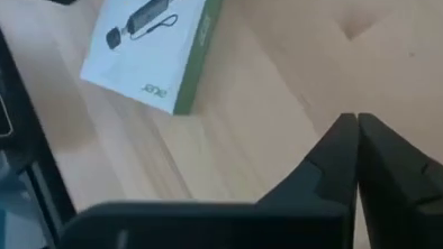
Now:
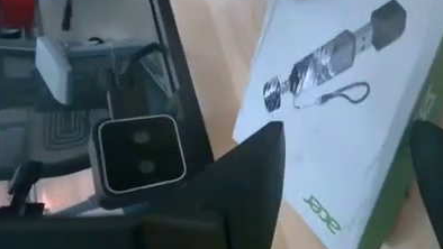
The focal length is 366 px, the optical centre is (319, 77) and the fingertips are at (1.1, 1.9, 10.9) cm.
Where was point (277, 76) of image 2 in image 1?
[116, 26]
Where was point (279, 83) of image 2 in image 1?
[118, 30]
